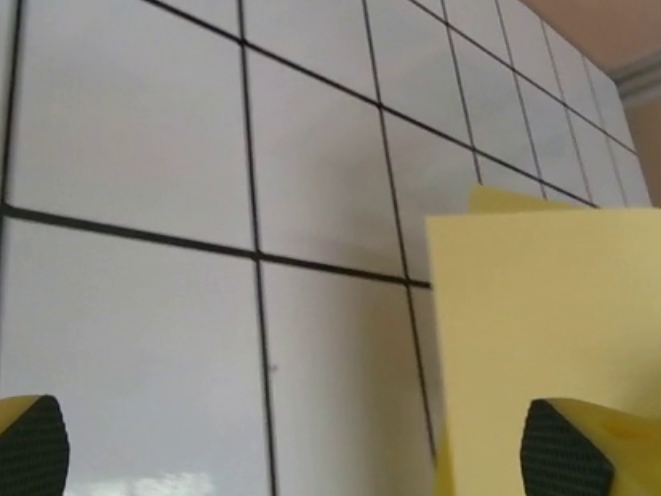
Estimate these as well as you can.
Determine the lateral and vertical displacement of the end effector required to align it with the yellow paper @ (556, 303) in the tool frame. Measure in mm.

Right: 97 mm / down: 66 mm.

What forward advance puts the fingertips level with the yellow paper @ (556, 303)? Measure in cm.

Roughly 12.1 cm.

